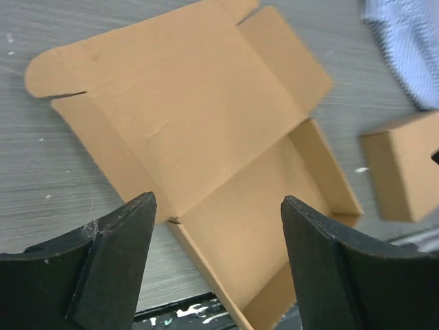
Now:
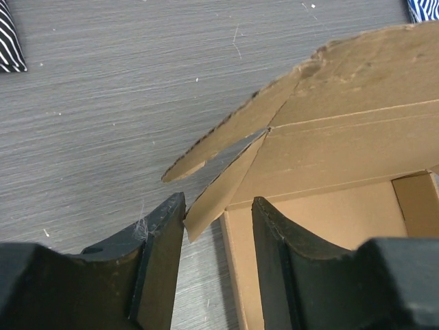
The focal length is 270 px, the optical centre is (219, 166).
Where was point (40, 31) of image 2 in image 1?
out of view
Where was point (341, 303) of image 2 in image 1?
on the gripper
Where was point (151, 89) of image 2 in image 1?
out of view
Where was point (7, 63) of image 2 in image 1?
out of view
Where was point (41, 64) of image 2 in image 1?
out of view
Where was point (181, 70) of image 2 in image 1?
out of view
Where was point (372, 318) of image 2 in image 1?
on the gripper
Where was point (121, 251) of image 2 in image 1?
on the gripper
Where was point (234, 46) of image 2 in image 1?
out of view
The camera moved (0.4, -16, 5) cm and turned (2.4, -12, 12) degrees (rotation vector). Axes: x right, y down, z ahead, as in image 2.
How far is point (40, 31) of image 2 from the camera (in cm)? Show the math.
Match in image 1: out of view, so can't triangulate
Depth: about 35.2 cm
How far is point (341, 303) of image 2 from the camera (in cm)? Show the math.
Match in image 1: it moves with the camera, so can't triangulate
Depth: about 4.7 cm
